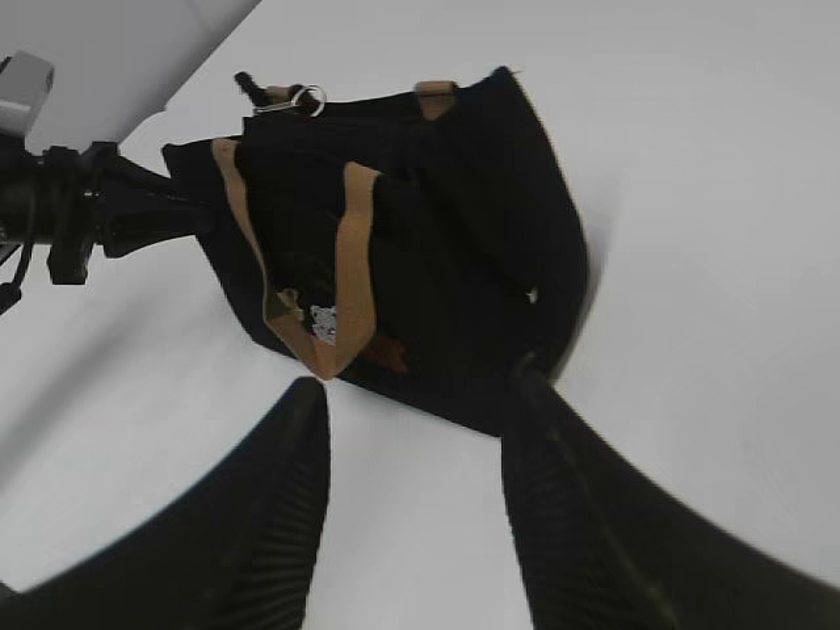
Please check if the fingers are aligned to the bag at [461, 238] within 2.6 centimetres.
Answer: Nope.
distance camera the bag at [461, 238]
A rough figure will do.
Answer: 38 centimetres.
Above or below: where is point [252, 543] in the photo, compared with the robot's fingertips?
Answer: Below.
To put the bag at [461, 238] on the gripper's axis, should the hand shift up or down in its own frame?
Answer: Down.
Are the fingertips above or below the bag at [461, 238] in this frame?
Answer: Below.
